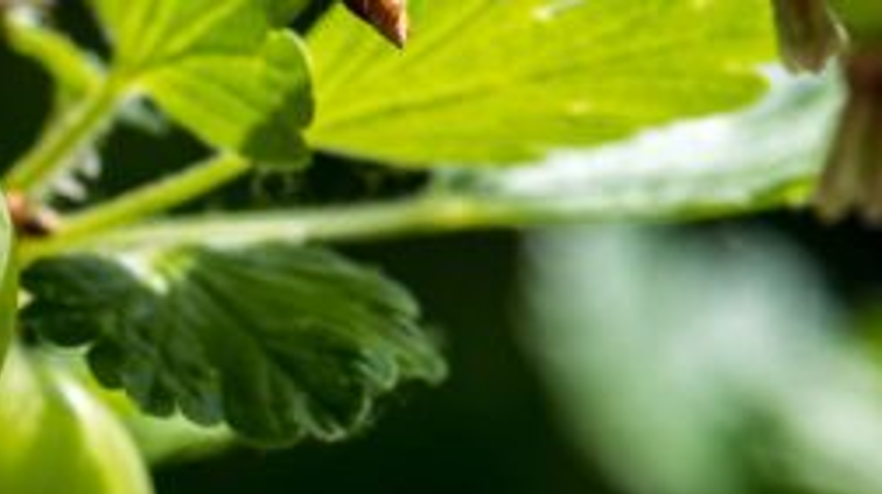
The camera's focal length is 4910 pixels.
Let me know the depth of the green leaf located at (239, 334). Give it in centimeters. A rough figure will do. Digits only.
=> 26
